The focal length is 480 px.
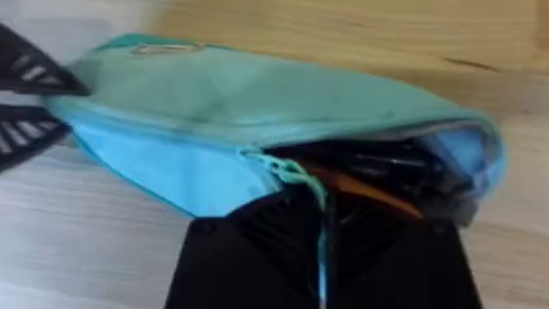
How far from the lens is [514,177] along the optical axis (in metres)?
0.273

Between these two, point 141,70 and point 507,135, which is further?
point 507,135

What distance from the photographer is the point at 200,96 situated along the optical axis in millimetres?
213

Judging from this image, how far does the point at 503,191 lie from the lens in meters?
0.274

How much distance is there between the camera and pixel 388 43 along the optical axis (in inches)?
11.04

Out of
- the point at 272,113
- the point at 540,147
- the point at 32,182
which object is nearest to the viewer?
the point at 272,113

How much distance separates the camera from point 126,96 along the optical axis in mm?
223

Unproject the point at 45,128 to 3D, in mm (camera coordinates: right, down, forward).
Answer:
(-98, -11, 216)

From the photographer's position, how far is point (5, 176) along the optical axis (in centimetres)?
31.5

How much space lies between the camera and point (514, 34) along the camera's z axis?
0.270 m

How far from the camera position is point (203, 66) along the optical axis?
0.726 ft

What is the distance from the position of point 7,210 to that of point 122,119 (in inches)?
5.73

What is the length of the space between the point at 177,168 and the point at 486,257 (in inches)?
7.41

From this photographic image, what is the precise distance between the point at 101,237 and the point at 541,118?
27.7cm

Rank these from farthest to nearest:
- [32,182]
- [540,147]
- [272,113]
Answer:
[32,182]
[540,147]
[272,113]

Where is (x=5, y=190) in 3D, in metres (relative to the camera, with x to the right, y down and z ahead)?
(-0.167, 0.023, 0.315)

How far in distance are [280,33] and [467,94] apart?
11.8 centimetres

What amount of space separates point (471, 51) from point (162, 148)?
0.604 ft

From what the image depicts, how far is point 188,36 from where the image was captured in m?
0.296

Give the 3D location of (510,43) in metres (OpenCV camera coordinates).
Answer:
(0.139, -0.065, 0.271)

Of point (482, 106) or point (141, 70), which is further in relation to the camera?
point (482, 106)

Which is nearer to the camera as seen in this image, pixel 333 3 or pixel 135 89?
pixel 135 89

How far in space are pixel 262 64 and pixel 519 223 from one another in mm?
180
